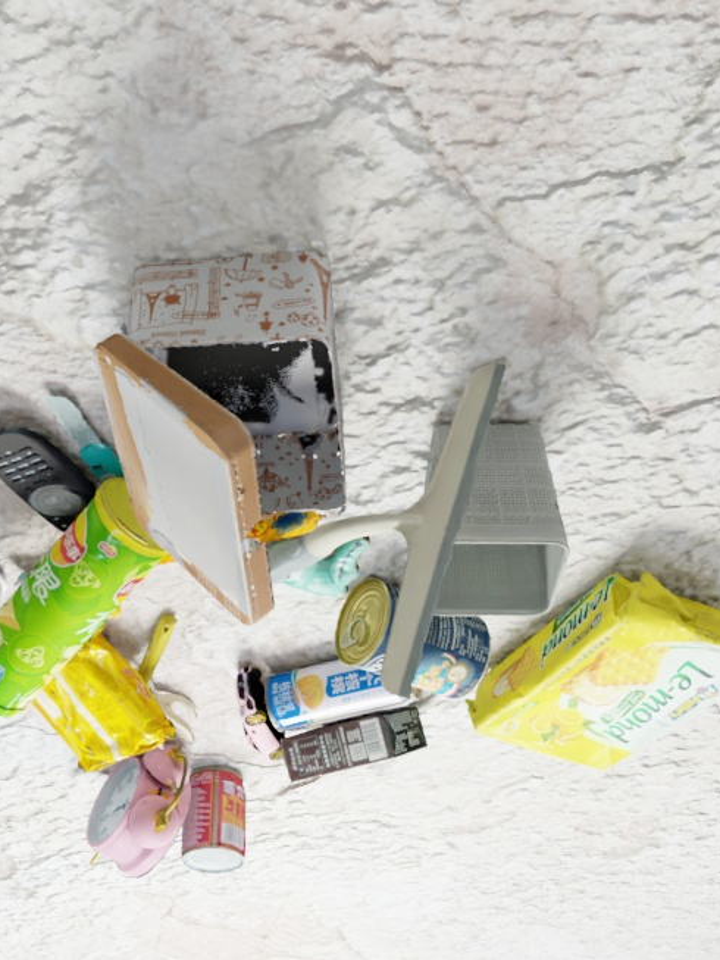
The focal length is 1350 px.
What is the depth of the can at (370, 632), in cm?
112.7
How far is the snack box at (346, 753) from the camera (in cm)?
126.1
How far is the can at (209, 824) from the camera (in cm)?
139.6
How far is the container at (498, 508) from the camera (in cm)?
95.6
